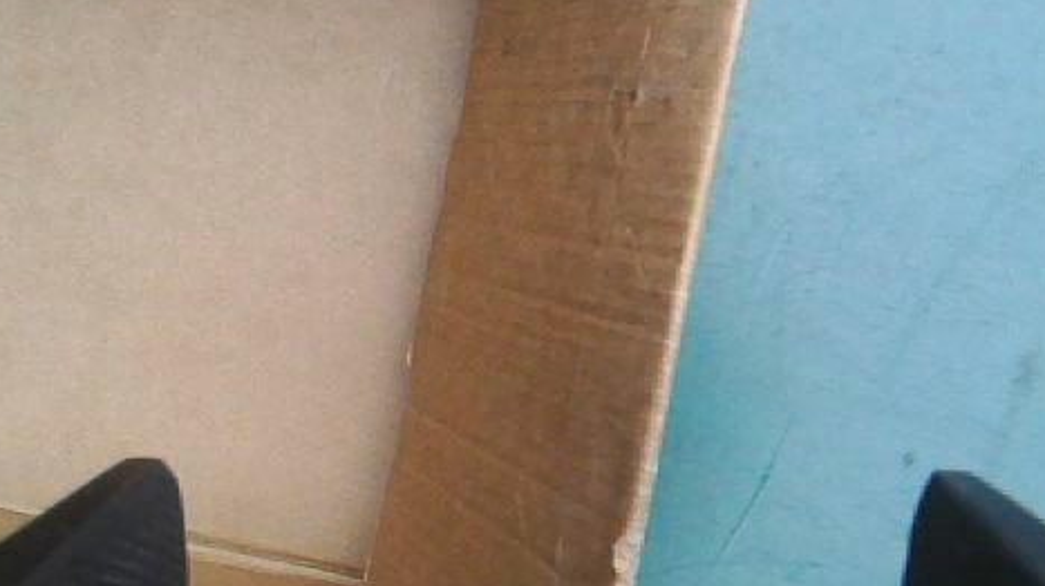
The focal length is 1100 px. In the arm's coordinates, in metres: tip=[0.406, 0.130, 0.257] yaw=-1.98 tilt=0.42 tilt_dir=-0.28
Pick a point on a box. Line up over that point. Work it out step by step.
Box: at (271, 104)
Going straight down, the gripper lands at: (564, 453)
Offset right in the picture ~ -0.083 m
Offset up in the picture ~ 0.081 m
Picture right, in the arm's axes = (cos(yaw), sin(yaw)) = (cos(-1.98), sin(-1.98)) = (-0.398, -0.917)
Picture up, in the arm's axes = (-sin(yaw), cos(yaw)) = (0.917, -0.398)
Move = offset right * picture right + offset up * picture up = -0.083 * (-0.398, -0.917) + 0.081 * (0.917, -0.398) = (0.107, 0.044) m
New position = tip + move = (0.406, 0.130) + (0.107, 0.044) = (0.513, 0.174) m
Distance to move = sqrt(0.107**2 + 0.044**2) = 0.116 m
Already lined up (within 0.02 m)? 0.116 >= 0.02, so no
